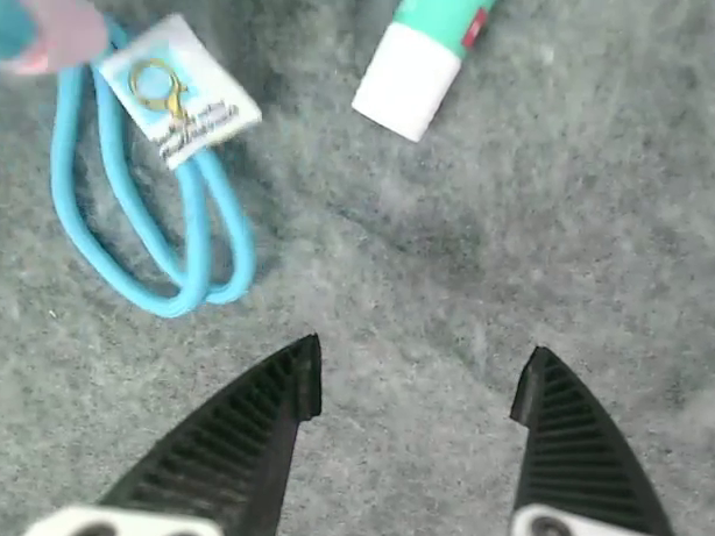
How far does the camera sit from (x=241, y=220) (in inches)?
5.81

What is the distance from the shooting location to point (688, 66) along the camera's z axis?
0.14 metres

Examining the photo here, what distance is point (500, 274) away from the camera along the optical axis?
6.31 inches

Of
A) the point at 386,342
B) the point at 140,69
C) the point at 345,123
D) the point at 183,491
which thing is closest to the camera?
the point at 183,491

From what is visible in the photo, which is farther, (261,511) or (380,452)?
(380,452)

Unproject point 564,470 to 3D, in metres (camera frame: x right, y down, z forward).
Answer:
(0.035, 0.034, 0.088)

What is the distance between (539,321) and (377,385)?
5.6 centimetres

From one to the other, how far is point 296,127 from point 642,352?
13.0 centimetres

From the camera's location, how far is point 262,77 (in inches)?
5.58

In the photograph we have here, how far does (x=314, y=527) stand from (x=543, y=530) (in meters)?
0.14

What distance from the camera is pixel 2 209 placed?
0.15 m

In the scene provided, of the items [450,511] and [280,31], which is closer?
[280,31]

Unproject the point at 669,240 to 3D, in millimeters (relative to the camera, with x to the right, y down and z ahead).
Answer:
(94, -8, 157)

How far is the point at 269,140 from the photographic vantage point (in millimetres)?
147

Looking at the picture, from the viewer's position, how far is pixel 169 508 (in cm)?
8.0

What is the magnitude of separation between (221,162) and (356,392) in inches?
3.31

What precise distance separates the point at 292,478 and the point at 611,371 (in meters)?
0.11

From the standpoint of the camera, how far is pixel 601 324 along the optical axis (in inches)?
6.53

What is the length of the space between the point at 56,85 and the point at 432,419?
149mm

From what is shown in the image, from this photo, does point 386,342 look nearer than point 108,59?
No

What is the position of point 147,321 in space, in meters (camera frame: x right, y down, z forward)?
(-0.066, 0.017, 0.165)

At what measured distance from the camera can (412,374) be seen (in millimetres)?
171

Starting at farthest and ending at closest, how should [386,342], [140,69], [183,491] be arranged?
[386,342] → [140,69] → [183,491]
